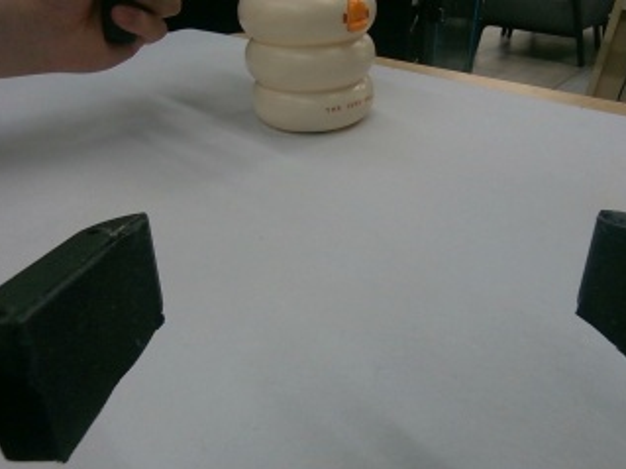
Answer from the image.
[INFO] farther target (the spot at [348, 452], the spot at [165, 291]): The spot at [165, 291]
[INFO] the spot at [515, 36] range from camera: 356 centimetres
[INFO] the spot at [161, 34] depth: 34 centimetres
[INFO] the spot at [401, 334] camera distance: 17 centimetres
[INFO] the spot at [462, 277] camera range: 20 centimetres
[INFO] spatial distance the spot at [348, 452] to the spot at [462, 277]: 10 centimetres
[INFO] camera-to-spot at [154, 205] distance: 27 centimetres
